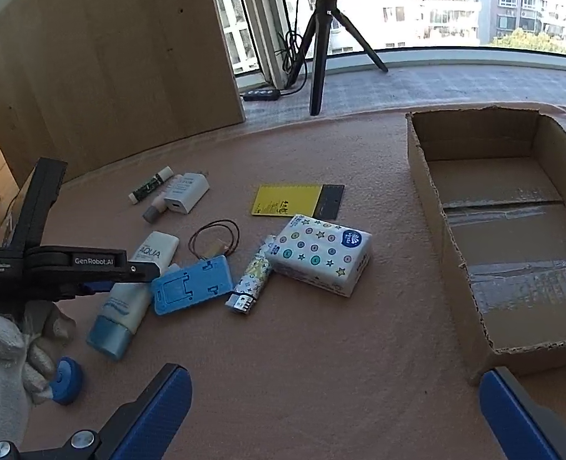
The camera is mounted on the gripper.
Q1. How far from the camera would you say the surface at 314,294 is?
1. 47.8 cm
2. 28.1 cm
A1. 2

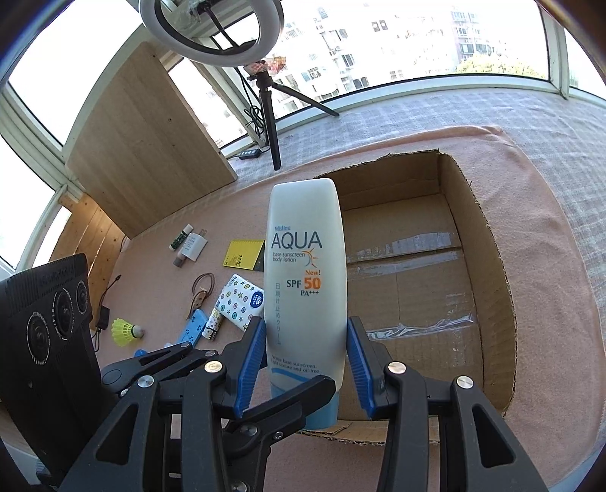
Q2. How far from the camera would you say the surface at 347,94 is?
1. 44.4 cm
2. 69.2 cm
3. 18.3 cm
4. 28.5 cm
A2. 1

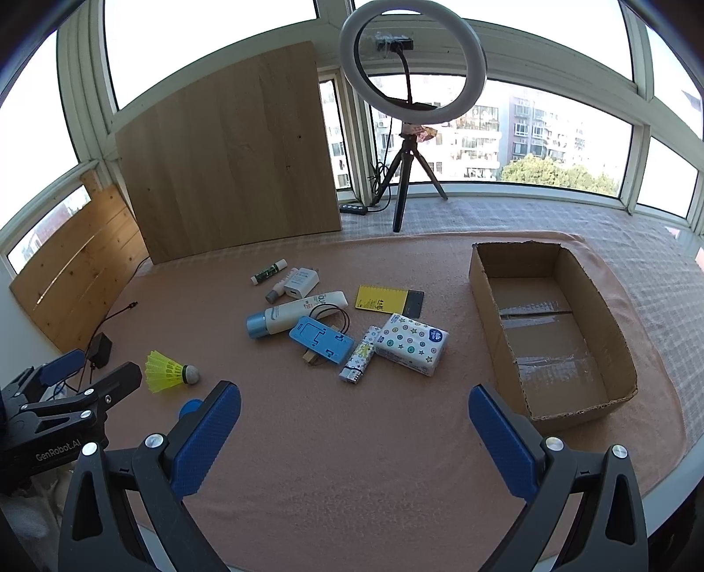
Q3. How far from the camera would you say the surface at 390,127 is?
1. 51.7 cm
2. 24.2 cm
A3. 1

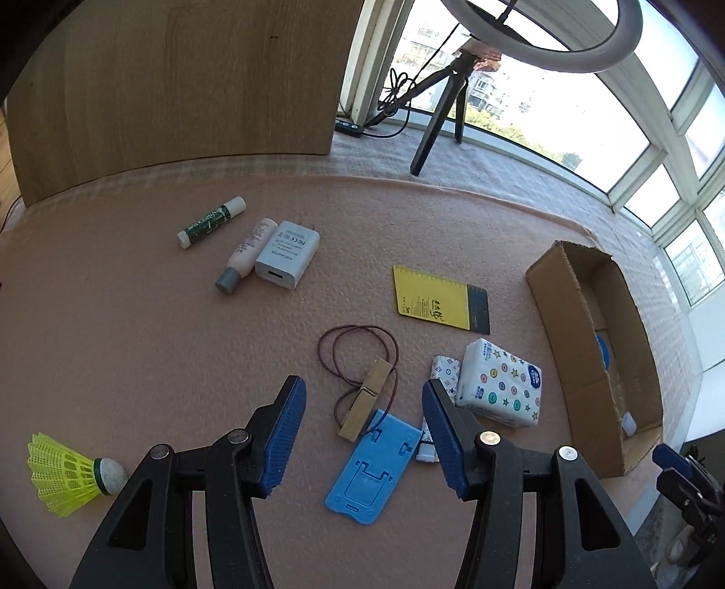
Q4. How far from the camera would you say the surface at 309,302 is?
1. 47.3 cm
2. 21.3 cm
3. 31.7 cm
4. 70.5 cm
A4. 2

